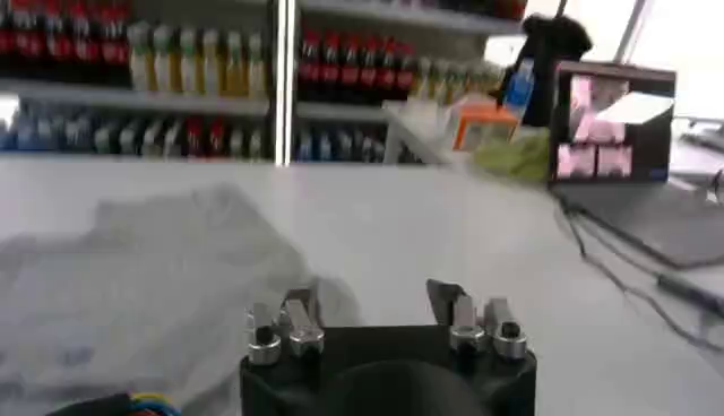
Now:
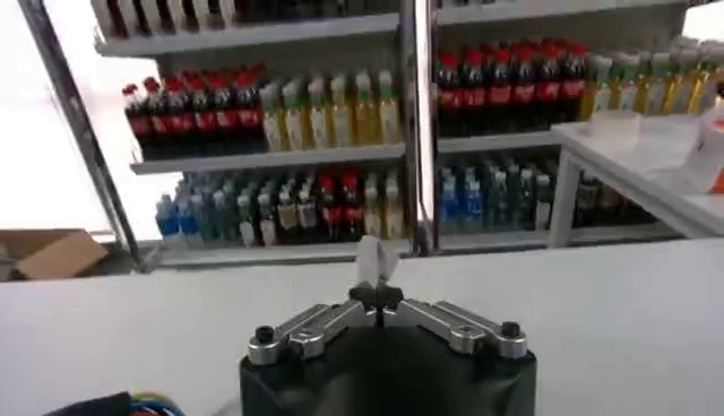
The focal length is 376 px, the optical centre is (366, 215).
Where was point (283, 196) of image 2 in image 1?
[147, 138]
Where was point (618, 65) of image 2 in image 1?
[434, 67]
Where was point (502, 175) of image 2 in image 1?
[349, 142]
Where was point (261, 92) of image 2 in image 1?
[129, 29]
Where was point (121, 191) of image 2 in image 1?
out of view
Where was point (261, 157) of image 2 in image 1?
[125, 96]
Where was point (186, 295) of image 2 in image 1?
[73, 170]
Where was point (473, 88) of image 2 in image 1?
[329, 65]
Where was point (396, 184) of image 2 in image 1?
[259, 139]
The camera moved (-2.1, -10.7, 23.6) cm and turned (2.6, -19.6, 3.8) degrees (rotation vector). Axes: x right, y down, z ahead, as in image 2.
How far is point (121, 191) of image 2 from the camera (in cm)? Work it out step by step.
Same point in image 1: out of view, so can't triangulate
Depth by eye ≈ 201.6 cm
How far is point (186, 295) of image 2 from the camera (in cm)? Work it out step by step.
Same point in image 1: (73, 170)
Lens distortion: small
With the camera's turn undone = (73, 170) rotated by (-2.6, 19.6, -3.8) degrees = (241, 206)
Parallax in y = 206 - 295 = -89 px
Pixels from centre = 206 - 215 = -9 px
Depth = (focal length · move down - pixels from centre · move ahead) / parallax = (376 · (-10.7) - (-9) · 23.6) / (-89) = (-4023.2 - (-212.4)) / (-89) = -3810.8 / (-89) = 42.8 cm
